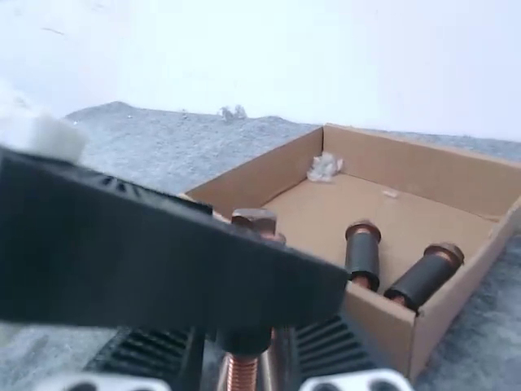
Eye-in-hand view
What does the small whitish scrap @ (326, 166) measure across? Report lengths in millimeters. 22
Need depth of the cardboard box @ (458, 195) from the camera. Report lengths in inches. 9.9
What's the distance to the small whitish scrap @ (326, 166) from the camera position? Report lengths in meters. 0.309
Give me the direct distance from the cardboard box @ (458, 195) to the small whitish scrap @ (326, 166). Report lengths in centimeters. 10.2
